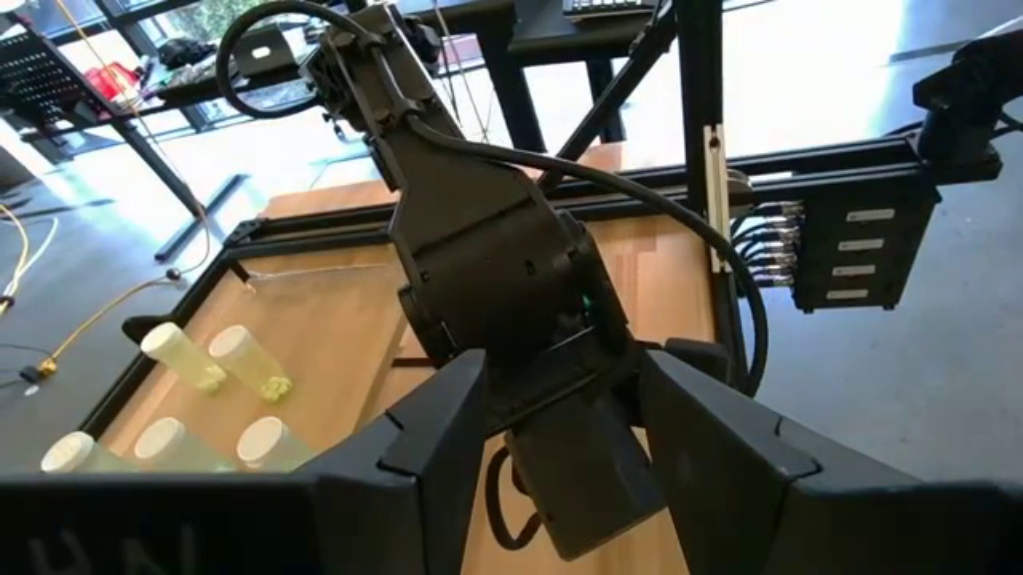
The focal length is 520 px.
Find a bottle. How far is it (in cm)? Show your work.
Position in the image: (168, 345)
Opposite edges: (149, 332), (223, 381)
Span in the image = sqrt((223 - 149)^2 + (381 - 332)^2) = 89 px
Physical span ≈ 6.4 cm
Depth = focal length * physical span / span in the image = 520 * 6.4 / 89 = 37.4 cm
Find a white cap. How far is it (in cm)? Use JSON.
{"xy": [264, 433], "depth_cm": 27.9}
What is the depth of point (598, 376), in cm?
22.1
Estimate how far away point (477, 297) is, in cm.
19.7
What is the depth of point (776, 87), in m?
2.332
